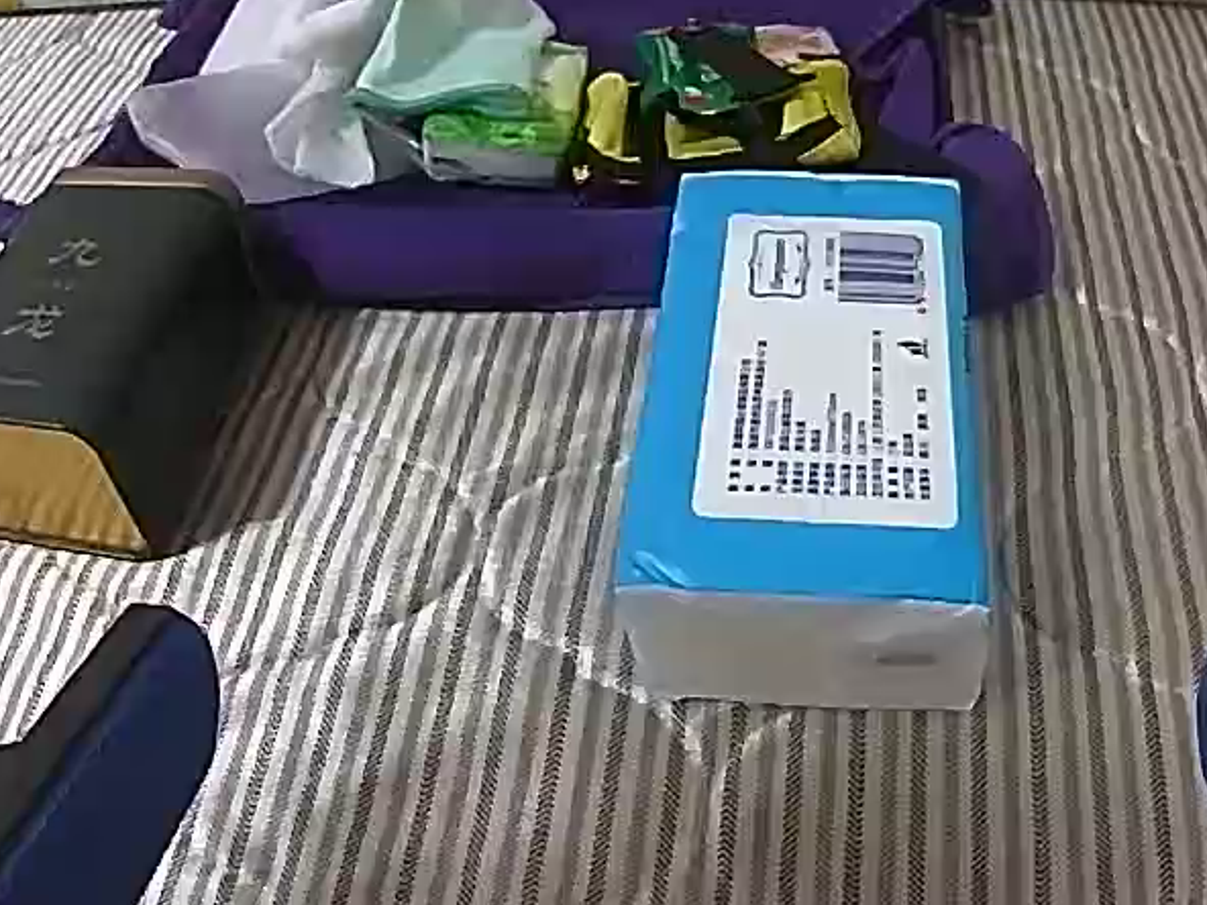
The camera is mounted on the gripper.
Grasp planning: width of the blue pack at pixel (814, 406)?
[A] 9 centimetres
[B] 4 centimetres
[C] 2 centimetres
[A] 9 centimetres
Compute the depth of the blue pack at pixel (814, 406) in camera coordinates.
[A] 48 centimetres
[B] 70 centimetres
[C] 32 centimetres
[C] 32 centimetres
